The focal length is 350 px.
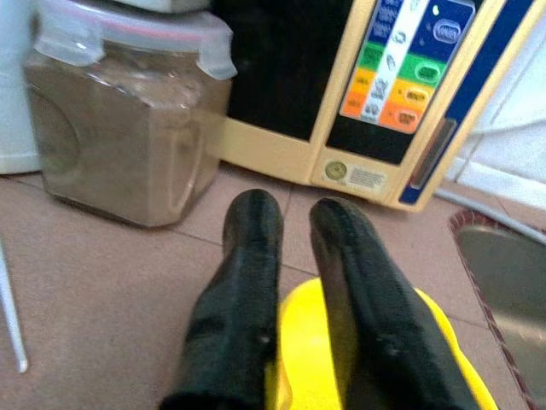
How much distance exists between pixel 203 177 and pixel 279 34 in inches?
5.03

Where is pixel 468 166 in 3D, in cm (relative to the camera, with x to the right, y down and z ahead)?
(27.2, -5.2, 47.7)

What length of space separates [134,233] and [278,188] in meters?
0.152

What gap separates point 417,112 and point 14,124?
31.1 centimetres

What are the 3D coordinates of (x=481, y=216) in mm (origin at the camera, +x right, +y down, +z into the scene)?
(263, 15, 432)

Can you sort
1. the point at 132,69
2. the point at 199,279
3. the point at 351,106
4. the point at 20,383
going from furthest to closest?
the point at 351,106 → the point at 199,279 → the point at 132,69 → the point at 20,383

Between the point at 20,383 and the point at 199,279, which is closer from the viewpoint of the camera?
the point at 20,383

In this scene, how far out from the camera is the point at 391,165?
31.4 cm

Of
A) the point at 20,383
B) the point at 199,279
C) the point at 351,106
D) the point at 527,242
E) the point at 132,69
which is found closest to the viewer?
the point at 20,383

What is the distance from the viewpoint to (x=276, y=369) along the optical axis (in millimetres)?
61

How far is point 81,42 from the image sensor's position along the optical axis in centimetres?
18.9

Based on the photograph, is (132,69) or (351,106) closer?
(132,69)

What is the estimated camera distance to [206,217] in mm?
296

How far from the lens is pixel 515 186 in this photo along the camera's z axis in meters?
0.482

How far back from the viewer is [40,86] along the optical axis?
204 millimetres

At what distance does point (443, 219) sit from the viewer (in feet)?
1.306

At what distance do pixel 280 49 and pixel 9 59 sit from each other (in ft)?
0.607

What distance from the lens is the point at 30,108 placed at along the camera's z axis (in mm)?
217

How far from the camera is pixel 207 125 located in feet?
0.808

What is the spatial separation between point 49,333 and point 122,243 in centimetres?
7.7

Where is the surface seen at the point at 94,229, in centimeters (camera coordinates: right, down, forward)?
(-13.4, 1.9, 25.5)

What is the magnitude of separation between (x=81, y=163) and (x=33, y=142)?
0.062 meters

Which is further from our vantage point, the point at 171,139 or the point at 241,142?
the point at 241,142
